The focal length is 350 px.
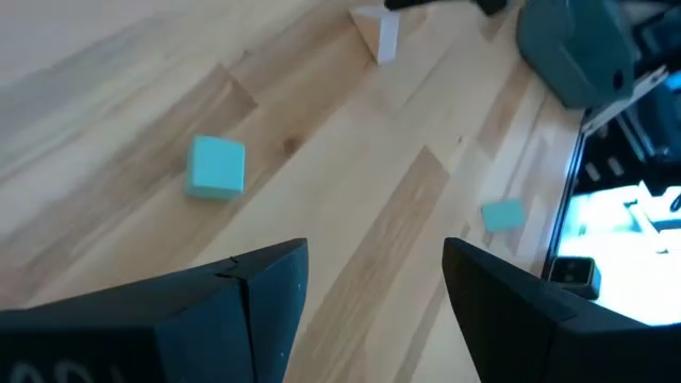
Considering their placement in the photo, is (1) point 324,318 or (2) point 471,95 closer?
(1) point 324,318

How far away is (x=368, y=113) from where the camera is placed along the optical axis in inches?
12.57

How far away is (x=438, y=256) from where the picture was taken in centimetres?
33.1

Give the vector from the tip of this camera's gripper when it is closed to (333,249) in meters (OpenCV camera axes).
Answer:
(-0.018, 0.023, 0.159)

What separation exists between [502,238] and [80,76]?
0.41m

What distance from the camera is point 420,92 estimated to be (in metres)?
0.37

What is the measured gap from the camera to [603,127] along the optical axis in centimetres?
65.8

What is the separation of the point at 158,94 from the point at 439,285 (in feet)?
0.91

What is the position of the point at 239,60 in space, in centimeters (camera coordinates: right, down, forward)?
(-7.8, -10.1, 25.7)

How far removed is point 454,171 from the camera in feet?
1.22

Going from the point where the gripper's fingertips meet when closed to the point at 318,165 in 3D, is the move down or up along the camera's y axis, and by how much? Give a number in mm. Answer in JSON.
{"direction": "up", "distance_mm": 43}

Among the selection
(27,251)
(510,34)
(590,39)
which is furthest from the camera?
(590,39)

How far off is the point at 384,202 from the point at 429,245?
0.06 m

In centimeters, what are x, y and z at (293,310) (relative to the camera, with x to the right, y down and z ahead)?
(-1.3, 3.0, 8.8)

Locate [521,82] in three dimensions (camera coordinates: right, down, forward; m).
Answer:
(0.261, -0.165, 0.501)

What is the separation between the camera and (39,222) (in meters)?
0.17

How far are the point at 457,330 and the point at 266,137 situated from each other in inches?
9.71

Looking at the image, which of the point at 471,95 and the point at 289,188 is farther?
the point at 471,95

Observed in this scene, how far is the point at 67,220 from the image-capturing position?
0.596 ft

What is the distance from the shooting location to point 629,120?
67.6cm

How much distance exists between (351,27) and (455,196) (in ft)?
0.66

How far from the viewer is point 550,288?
0.07m

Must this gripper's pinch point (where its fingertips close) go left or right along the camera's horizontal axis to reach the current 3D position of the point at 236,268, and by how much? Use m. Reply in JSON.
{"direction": "left", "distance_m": 0.034}

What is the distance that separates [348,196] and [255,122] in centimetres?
9.3

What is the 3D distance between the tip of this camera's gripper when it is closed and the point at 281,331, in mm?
41

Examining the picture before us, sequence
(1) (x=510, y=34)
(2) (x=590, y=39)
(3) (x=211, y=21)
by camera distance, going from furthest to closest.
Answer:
(2) (x=590, y=39), (1) (x=510, y=34), (3) (x=211, y=21)
